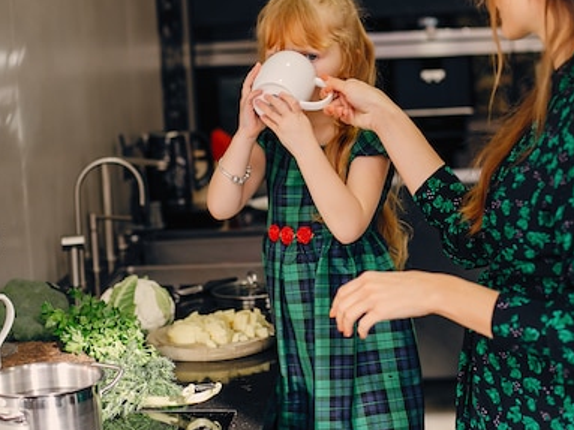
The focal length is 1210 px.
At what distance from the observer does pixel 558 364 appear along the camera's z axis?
147 centimetres

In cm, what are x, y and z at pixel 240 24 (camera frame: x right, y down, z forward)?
(-18, -74, 473)

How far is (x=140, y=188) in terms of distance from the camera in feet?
10.1

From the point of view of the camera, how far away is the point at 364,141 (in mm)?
2151

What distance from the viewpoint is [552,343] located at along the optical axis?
1.43 metres

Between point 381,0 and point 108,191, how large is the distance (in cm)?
184

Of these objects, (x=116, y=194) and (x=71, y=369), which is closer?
(x=71, y=369)

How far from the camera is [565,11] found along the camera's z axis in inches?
58.1

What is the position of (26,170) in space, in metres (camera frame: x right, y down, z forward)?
(-0.57, -0.10, 2.66)

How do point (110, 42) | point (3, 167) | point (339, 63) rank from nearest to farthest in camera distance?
point (339, 63) < point (3, 167) < point (110, 42)

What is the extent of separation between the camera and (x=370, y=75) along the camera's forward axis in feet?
7.28

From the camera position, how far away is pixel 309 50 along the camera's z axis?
6.93 feet

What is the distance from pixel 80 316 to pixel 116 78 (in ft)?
5.23

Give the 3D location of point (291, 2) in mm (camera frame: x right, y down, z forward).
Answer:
(8, -376, 2132)

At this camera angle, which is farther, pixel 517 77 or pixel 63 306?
pixel 517 77

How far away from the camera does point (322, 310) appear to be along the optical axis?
83.5 inches

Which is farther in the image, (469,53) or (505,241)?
(469,53)

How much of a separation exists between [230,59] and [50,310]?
9.09 feet

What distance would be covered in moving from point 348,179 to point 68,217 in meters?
1.07

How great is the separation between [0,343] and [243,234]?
1410 mm

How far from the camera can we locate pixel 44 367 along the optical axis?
1800 mm

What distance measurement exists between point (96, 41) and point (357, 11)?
130cm

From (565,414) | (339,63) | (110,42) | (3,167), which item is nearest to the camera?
(565,414)
